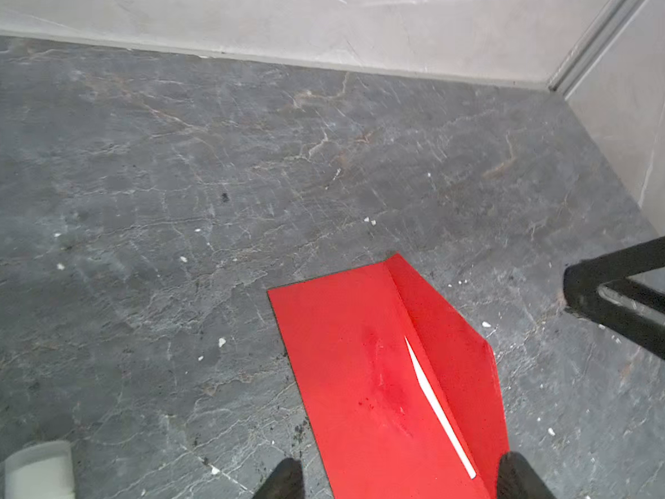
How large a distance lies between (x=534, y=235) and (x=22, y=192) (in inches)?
18.84

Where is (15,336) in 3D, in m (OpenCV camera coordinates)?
(-0.189, 0.051, 0.267)

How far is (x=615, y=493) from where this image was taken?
28.9cm

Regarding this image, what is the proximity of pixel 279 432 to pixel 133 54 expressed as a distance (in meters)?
0.36

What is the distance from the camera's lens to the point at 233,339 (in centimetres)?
29.2

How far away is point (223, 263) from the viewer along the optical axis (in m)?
0.32

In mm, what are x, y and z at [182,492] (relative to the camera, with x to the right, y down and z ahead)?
(-87, 136, 240)

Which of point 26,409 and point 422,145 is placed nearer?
point 26,409

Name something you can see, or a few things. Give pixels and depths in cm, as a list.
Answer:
- thin pale strip (436, 408): 29.5 cm

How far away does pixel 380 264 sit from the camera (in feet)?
1.16

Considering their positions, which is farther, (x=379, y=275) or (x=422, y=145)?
(x=422, y=145)

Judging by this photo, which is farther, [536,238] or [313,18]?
[313,18]

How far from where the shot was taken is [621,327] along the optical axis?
0.13m

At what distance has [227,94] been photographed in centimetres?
41.5

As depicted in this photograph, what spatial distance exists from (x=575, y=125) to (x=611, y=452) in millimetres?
499

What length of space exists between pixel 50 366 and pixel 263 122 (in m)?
0.26

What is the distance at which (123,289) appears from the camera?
0.29m

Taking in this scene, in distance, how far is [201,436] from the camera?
0.26 m
